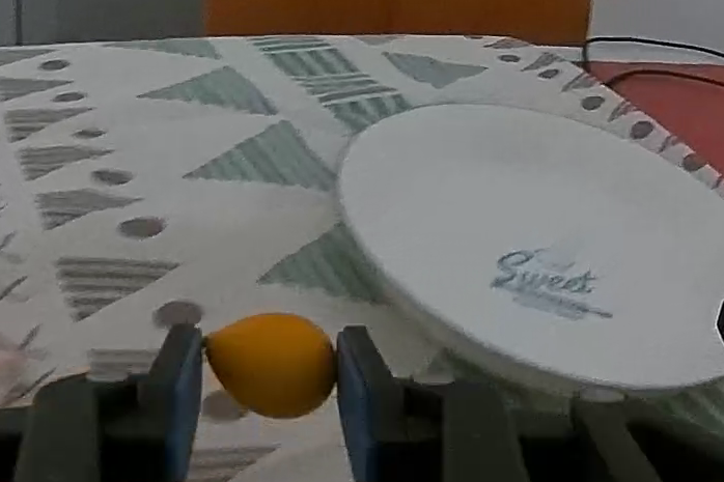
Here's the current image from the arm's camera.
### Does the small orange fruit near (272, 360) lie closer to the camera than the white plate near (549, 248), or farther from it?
closer

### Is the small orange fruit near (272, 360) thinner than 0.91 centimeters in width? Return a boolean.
false

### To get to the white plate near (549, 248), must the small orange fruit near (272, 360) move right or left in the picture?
right

